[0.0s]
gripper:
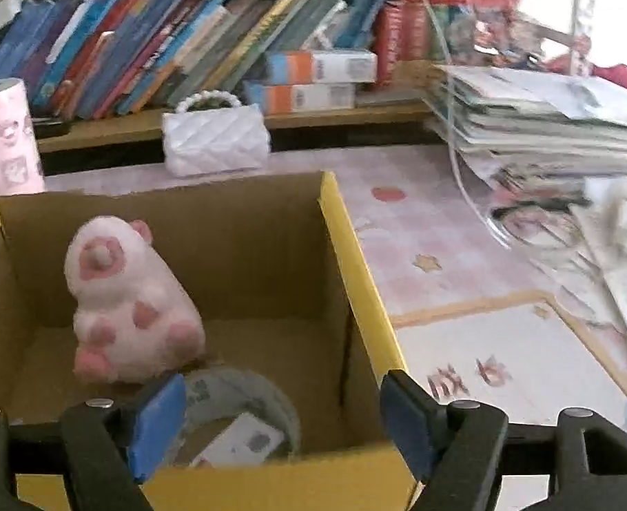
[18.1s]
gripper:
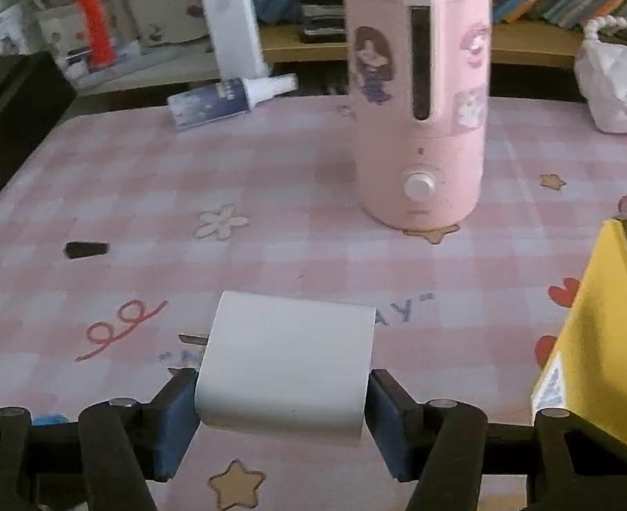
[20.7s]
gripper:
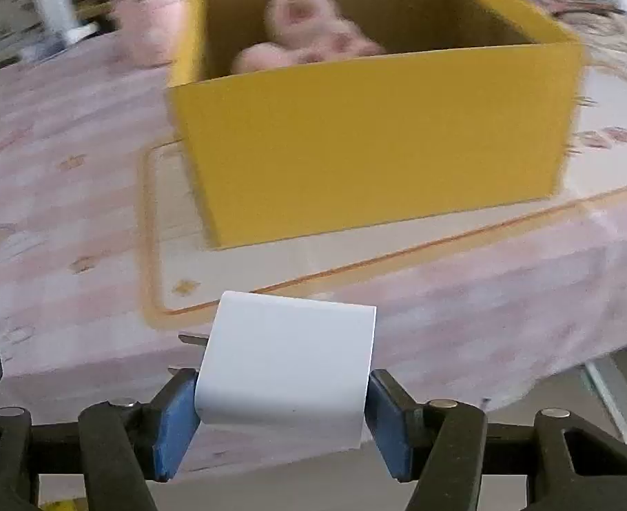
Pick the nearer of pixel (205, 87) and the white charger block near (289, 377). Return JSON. {"answer": "white charger block near (289, 377)"}
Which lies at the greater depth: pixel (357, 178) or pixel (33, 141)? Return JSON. {"answer": "pixel (33, 141)"}
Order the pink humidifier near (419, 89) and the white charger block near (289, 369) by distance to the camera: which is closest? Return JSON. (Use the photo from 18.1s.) {"answer": "white charger block"}
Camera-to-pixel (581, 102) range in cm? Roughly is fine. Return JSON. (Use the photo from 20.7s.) {"answer_cm": 43}
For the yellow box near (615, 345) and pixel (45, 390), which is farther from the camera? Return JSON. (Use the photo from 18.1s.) {"answer": "pixel (45, 390)"}
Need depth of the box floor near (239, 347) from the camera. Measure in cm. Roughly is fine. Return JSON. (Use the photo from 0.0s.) {"answer_cm": 36}
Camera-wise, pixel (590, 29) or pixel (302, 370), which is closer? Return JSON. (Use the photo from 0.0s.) {"answer": "pixel (302, 370)"}
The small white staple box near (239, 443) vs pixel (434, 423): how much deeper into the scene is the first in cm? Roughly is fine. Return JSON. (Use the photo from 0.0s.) {"answer_cm": 17}
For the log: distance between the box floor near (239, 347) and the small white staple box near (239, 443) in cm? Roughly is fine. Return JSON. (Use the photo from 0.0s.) {"answer_cm": 10}
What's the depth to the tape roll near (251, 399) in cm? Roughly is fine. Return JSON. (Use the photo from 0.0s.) {"answer_cm": 29}
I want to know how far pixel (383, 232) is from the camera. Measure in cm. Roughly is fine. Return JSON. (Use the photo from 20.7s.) {"answer_cm": 33}
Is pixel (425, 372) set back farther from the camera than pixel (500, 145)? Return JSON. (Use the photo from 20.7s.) {"answer": true}
